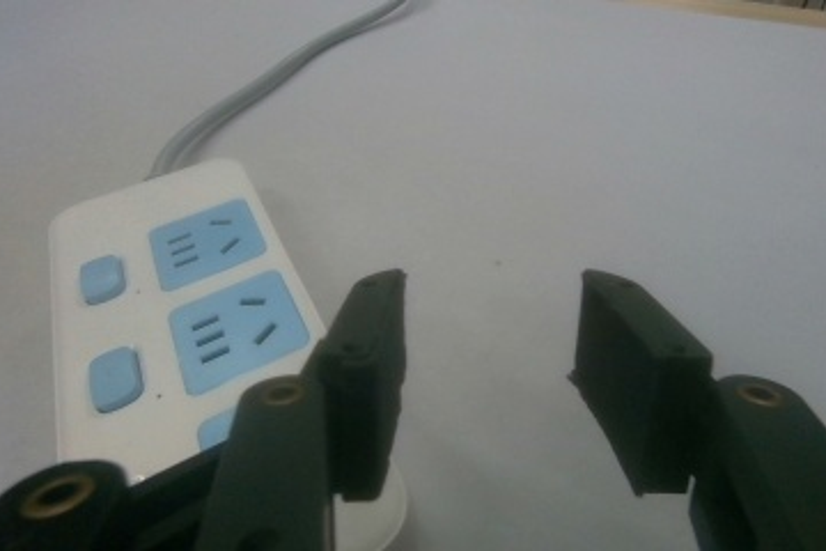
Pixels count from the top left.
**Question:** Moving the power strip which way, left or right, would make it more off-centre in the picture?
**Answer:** left

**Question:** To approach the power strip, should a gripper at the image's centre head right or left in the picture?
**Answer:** left

